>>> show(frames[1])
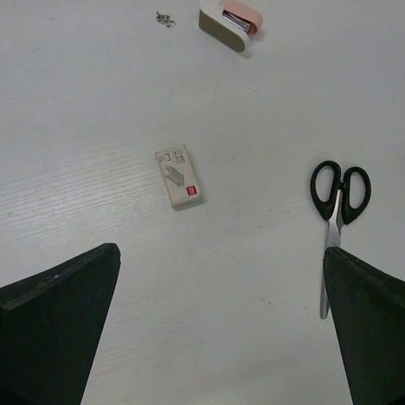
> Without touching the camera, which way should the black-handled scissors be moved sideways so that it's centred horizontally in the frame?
Left
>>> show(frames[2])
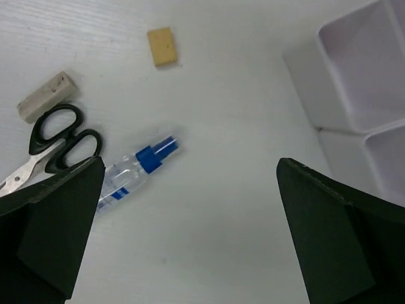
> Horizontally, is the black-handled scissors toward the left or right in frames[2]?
Left
